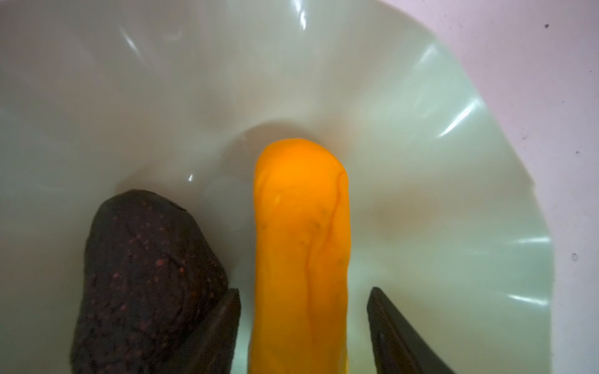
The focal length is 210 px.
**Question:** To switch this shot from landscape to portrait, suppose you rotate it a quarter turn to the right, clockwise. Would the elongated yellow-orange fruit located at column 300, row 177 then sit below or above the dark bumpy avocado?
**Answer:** below

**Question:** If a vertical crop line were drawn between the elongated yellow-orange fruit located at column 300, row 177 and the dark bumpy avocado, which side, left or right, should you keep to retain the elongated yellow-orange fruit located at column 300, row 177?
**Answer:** right

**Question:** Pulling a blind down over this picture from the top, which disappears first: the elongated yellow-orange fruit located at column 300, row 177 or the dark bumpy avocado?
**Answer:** the elongated yellow-orange fruit

